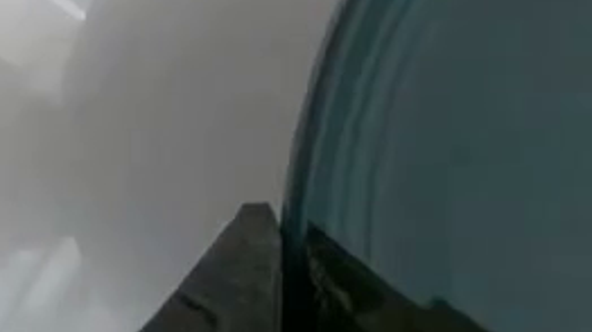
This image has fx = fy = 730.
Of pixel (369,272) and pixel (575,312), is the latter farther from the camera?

yes

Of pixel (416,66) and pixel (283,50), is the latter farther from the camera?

yes

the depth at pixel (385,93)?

Approximately 0.113 m.

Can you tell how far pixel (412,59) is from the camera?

Somewhere near 0.114 m.

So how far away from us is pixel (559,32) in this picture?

Close to 0.128 m.

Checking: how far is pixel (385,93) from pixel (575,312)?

Estimated: 0.058 m.

